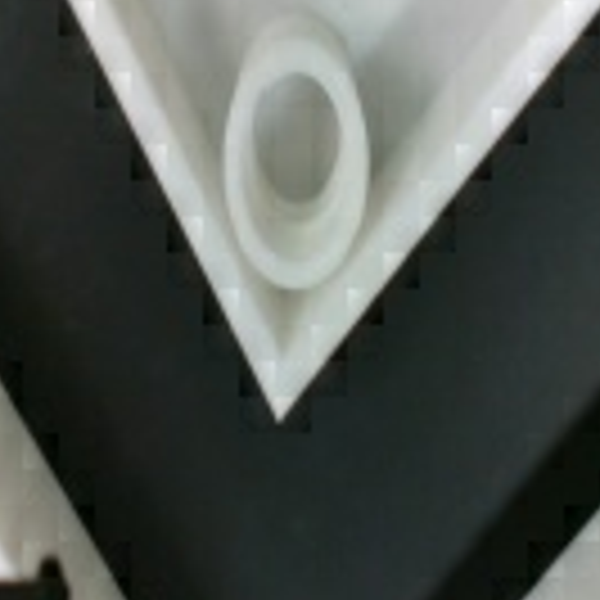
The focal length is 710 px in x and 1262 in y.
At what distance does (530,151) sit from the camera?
0.622 ft

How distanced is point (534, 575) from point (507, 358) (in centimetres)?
4.0

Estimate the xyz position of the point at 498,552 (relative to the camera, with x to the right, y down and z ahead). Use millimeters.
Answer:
(59, 42, 211)

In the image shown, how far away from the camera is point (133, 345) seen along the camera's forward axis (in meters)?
0.20

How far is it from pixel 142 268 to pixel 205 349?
0.070 feet

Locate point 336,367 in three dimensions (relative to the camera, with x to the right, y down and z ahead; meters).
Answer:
(0.010, 0.011, 0.200)

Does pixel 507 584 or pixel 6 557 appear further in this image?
pixel 507 584

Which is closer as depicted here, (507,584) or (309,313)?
(309,313)

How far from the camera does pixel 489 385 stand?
7.95 inches

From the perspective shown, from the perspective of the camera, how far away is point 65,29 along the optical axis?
0.598 ft

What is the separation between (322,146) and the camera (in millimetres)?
186

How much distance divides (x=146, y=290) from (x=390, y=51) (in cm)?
7.5

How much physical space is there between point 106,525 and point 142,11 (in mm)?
84

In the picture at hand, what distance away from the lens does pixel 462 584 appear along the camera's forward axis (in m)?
0.21

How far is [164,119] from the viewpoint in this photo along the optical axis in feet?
0.55

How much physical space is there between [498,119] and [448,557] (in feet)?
0.26

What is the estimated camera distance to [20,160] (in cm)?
18.9

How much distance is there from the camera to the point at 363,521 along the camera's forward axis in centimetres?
20.9

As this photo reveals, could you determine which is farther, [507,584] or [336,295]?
[507,584]

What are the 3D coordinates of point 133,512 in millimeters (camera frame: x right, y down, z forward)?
(-48, 34, 207)

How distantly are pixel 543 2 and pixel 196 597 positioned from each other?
134 millimetres
